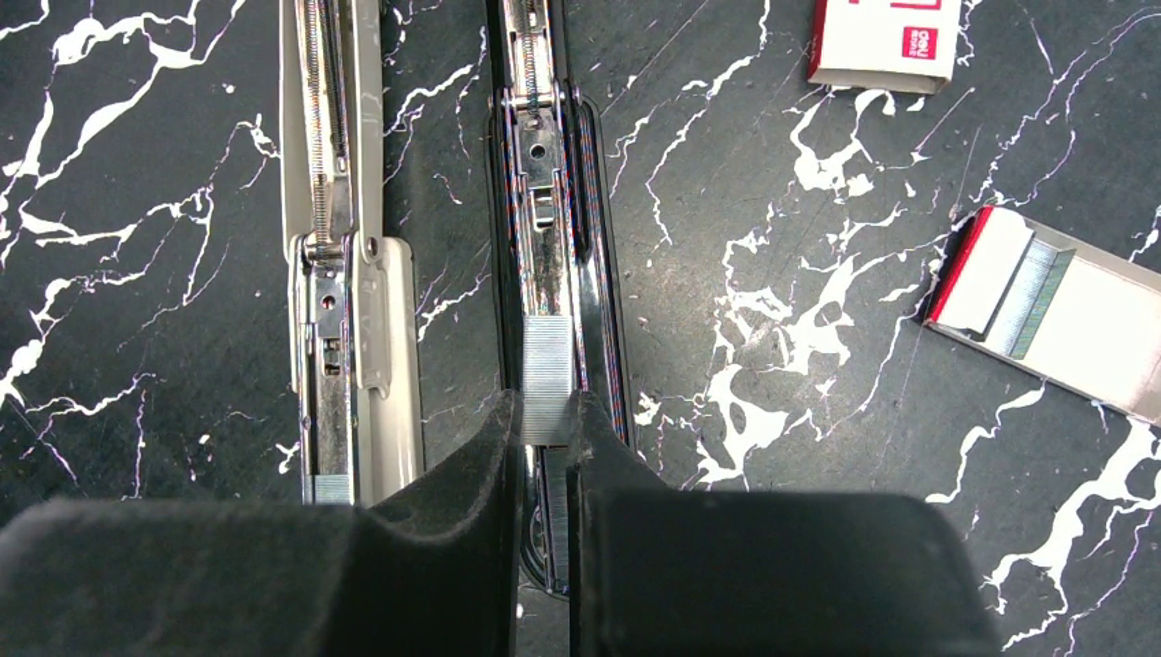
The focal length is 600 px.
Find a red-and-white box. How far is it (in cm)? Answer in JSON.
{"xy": [885, 40], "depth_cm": 17.4}
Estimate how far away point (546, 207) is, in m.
0.163
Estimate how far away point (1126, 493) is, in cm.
17.9
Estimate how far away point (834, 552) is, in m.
0.032
